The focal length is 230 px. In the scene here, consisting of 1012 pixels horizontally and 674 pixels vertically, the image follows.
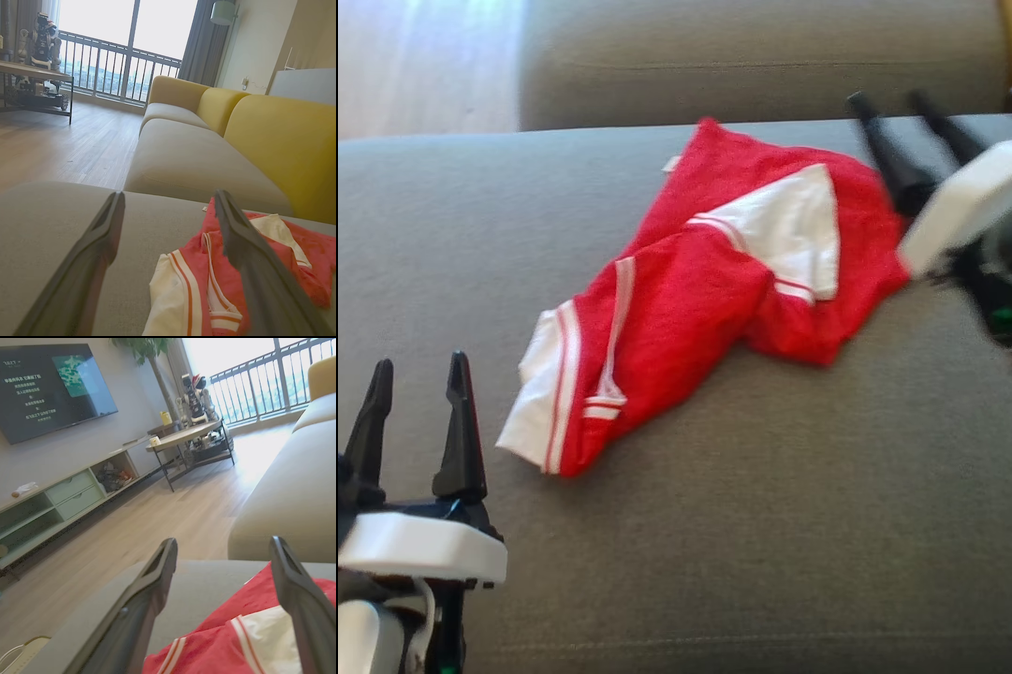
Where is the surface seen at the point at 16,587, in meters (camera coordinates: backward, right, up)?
(-1.849, -1.070, -0.588)

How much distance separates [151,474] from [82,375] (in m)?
1.327

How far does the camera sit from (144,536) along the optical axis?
5.636 ft

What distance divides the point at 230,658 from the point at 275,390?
4022 millimetres

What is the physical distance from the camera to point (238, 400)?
381.8cm

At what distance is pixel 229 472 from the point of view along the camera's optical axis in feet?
7.390

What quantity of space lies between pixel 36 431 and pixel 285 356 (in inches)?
127.60

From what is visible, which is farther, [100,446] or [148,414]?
[148,414]

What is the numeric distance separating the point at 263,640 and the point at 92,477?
92.51 inches

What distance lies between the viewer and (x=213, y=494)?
1.889m

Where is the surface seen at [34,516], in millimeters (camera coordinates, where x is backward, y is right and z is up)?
(-2062, -1033, -91)

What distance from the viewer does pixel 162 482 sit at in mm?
2860

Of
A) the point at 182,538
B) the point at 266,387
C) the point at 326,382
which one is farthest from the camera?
the point at 266,387

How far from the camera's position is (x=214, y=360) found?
148.93 inches

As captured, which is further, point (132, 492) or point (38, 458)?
point (132, 492)

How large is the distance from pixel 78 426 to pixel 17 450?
0.662 meters

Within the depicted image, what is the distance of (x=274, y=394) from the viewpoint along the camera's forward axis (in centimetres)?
343.2

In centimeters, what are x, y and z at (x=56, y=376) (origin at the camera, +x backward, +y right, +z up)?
(-255.3, -105.1, 124.0)

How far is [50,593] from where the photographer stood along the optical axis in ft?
5.021

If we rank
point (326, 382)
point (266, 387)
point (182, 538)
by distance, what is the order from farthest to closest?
point (266, 387) → point (326, 382) → point (182, 538)

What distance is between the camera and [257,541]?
1.890 ft

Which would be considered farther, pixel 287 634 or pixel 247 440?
pixel 247 440

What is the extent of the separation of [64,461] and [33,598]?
4.825 ft
